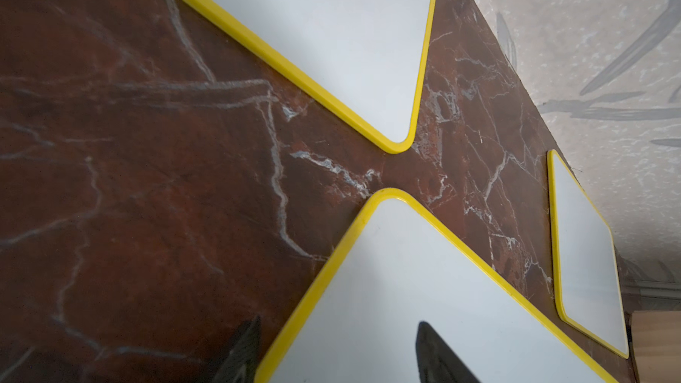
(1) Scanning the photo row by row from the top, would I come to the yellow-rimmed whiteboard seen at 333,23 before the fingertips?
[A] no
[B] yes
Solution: B
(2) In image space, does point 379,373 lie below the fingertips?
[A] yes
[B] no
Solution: A
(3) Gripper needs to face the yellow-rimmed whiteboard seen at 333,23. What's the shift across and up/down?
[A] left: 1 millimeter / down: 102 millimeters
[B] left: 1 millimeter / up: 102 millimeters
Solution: B
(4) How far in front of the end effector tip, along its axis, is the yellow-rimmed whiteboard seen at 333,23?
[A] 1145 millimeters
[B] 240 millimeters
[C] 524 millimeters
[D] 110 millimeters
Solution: D
